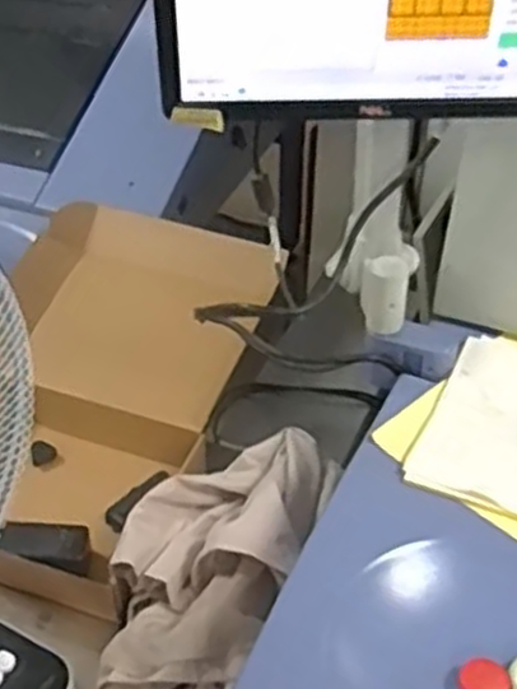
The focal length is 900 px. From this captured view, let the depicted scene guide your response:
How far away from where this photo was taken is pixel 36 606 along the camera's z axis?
1.04 metres

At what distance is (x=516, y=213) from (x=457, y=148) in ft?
0.30

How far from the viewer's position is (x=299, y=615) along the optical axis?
0.74 m

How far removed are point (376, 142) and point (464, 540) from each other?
0.38m

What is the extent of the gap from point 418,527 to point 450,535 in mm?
29

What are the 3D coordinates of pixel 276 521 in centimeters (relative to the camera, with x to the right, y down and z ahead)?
(1.9, 18.9, 95.4)

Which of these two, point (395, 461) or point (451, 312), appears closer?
point (395, 461)

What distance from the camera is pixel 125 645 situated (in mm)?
938

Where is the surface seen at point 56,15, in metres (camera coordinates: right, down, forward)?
(-0.366, -0.589, 1.641)

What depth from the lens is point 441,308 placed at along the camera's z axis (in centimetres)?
101.8

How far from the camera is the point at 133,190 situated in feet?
4.75

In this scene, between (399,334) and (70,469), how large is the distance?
0.52 metres

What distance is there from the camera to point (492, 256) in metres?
0.98

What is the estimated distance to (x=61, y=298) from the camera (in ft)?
4.53

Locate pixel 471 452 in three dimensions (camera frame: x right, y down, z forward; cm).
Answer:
(20.1, 10.4, 87.3)

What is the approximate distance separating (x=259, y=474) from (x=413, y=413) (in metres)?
0.23

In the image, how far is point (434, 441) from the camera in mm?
883

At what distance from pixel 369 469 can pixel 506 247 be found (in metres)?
0.29

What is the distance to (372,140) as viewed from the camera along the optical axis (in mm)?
892
